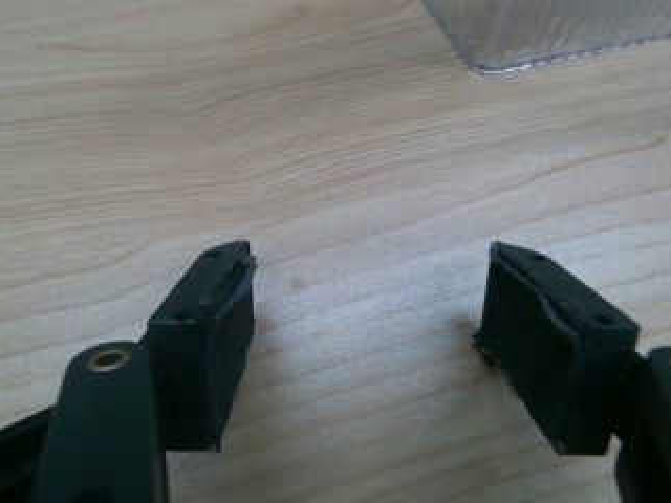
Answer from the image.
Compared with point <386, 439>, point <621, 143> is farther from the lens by 4 centimeters.
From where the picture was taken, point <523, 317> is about 8 centimeters away.
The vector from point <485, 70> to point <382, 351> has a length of 11 centimeters.
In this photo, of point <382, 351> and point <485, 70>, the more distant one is point <485, 70>.
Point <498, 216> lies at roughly 13 centimeters from the camera.
